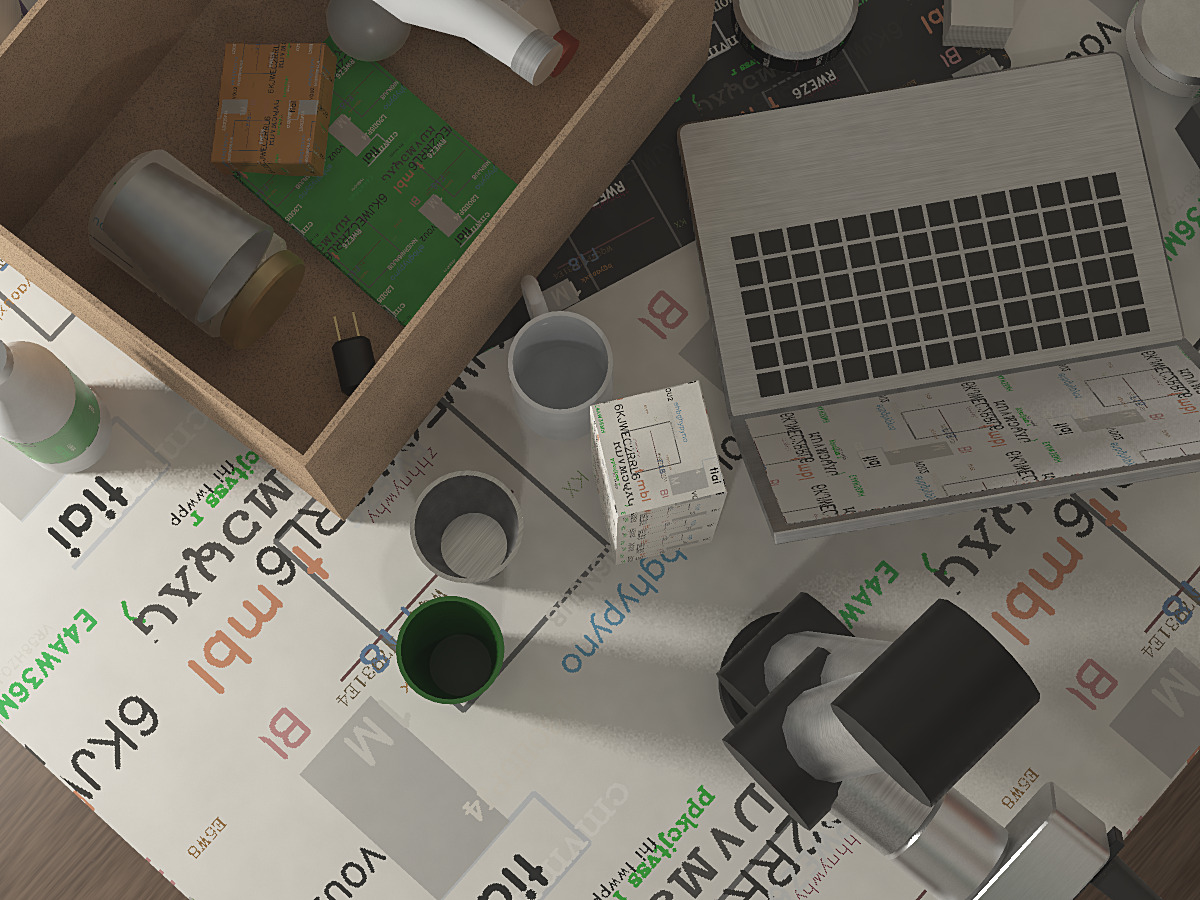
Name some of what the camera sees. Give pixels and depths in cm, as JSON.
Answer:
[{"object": "book", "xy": [388, 190], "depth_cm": 164.5}, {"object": "cup", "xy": [186, 240], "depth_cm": 149.7}]

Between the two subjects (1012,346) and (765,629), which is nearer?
(765,629)

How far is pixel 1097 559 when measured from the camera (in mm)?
1621

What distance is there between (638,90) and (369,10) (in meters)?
0.20

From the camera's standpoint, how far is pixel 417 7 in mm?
1497

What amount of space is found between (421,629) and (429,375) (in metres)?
0.16

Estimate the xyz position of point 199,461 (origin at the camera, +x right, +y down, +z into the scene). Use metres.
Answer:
(-0.266, 0.008, 1.634)

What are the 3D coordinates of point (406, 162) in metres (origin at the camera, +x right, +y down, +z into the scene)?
(-0.130, -0.193, 1.648)

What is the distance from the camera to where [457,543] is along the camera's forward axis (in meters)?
1.62

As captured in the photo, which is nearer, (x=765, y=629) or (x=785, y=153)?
(x=765, y=629)

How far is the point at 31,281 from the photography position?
5.401ft

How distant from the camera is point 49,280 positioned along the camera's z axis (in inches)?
59.02

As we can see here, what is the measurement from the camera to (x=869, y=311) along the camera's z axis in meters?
1.63

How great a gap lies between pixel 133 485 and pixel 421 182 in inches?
10.96

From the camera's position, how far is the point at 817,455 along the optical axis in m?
1.54

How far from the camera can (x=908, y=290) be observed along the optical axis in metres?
1.64

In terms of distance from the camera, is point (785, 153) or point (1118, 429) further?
point (785, 153)

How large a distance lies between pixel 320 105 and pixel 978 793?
24.64 inches
